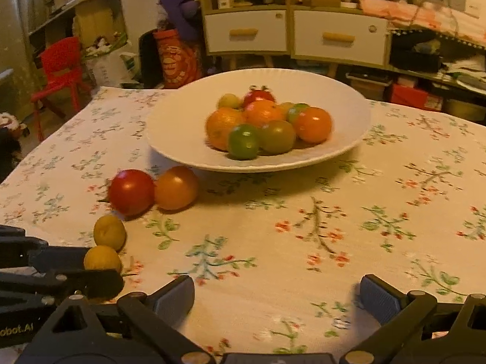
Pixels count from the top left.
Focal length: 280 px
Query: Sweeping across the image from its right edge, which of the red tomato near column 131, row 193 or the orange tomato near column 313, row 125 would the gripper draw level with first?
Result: the orange tomato
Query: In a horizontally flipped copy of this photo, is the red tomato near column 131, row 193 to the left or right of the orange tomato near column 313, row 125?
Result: right
